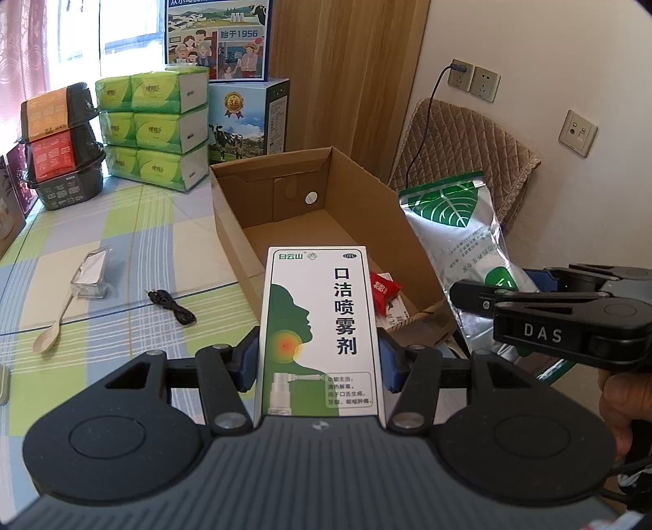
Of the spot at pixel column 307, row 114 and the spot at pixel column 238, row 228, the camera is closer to the spot at pixel column 238, row 228.
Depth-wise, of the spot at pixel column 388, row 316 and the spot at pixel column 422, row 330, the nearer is the spot at pixel column 422, row 330.
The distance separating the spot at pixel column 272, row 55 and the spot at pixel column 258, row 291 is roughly 60.8 centimeters.
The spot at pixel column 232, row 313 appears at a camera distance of 38.2 centimeters.
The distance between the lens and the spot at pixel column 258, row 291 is 30.8 centimeters.
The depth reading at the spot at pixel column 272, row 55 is 61.1 centimeters.
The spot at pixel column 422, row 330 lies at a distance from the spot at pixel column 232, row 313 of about 23.7 centimeters.
